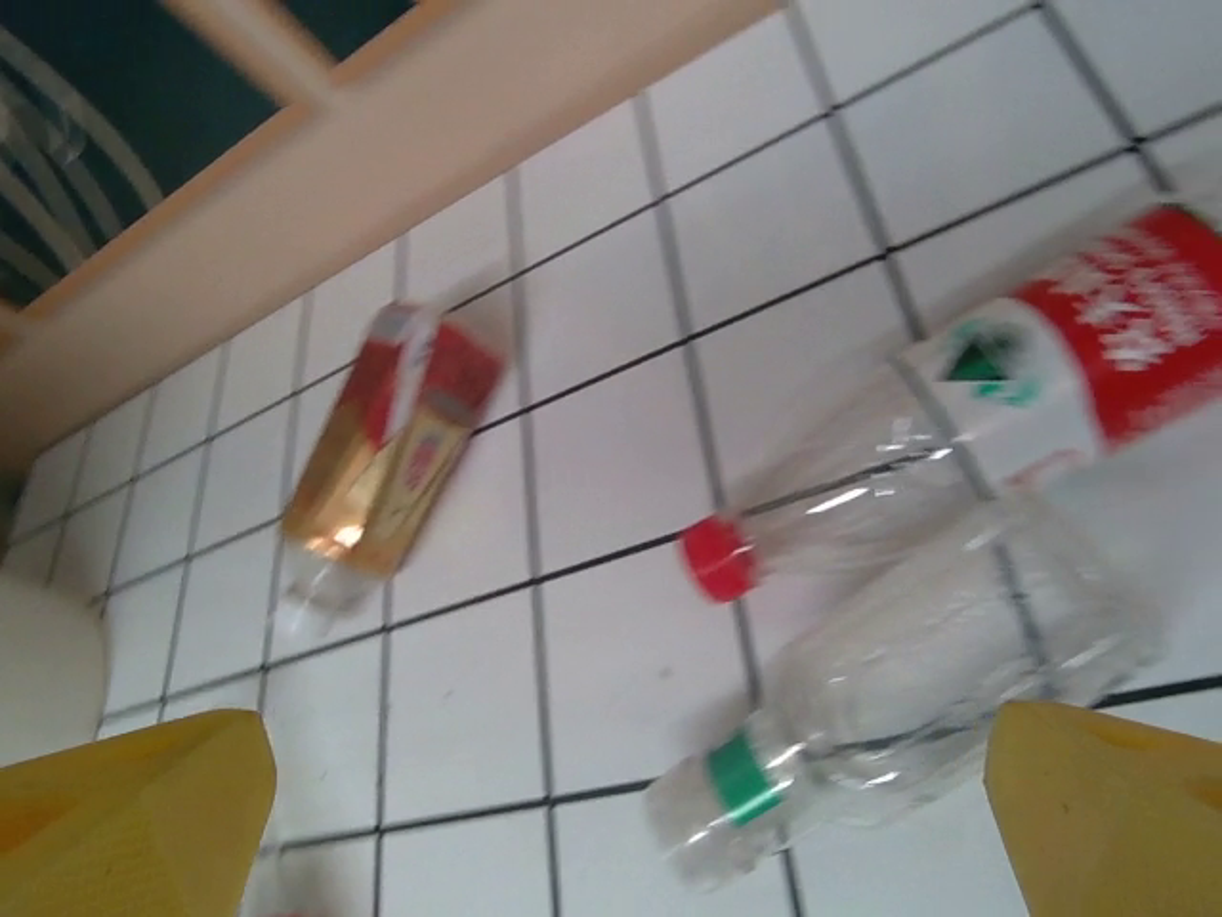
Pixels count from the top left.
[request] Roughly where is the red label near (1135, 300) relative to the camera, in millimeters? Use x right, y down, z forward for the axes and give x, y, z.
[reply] (152, -48, 216)
